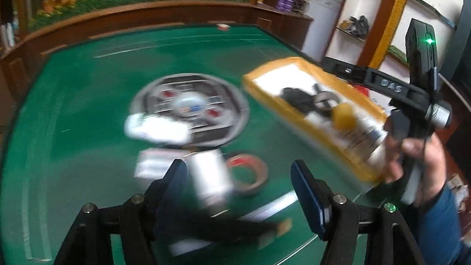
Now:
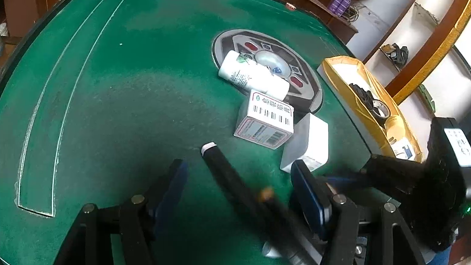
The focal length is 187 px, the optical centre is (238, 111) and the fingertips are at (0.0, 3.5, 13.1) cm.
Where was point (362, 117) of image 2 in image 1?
[297, 123]
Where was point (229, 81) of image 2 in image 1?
[144, 139]
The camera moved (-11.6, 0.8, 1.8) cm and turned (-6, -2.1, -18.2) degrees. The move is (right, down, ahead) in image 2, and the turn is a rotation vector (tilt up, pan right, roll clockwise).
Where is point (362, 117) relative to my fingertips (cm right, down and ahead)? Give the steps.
Match in image 1: (297, 123)
Lens distortion: too large to triangulate
Estimated depth: about 27.1 cm
Right of the camera: about 21.5 cm
Down from the camera: about 1.2 cm
Offset = (right, down, depth) - fingertips = (21.5, 1.2, 27.1) - (0.0, 3.5, 13.1) = (21.5, -2.3, 14.0) cm
Is that point where the fingertips would close? no
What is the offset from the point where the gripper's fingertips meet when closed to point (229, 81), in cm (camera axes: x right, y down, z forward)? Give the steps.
Match in image 1: (144, 139)
Lens distortion: too large to triangulate
Estimated depth: about 22.9 cm
Right of the camera = (x - centre x) * depth / focal length = (229 - 238) * 22.9 / 187 = -1.1 cm
Down from the camera = (y - centre y) * depth / focal length = (81 - 111) * 22.9 / 187 = -3.7 cm
Offset = (right, down, depth) - fingertips = (-1.1, -3.7, 22.9) - (0.0, 3.5, 13.1) = (-1.1, -7.2, 9.8) cm
Is that point where the fingertips would close? no
